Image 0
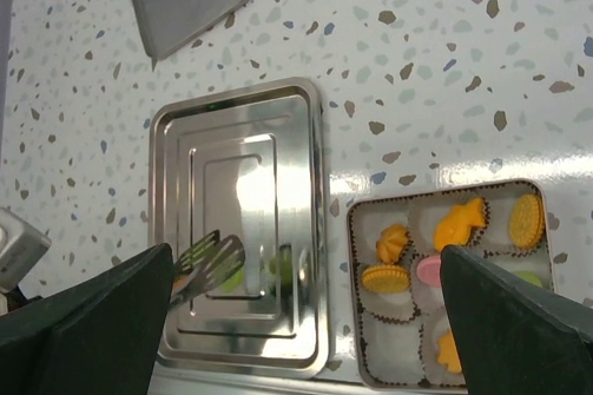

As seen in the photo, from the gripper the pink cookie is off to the right.
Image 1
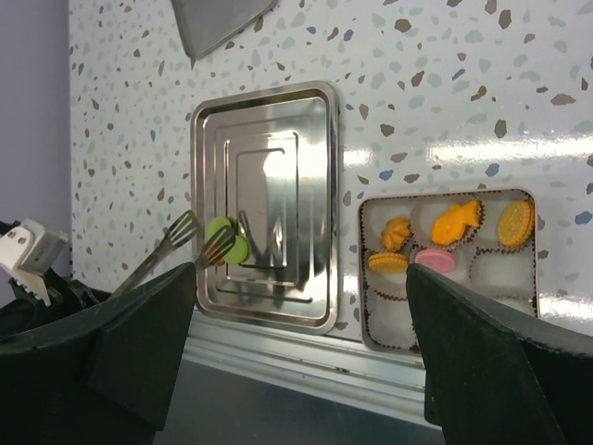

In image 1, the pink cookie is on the right.
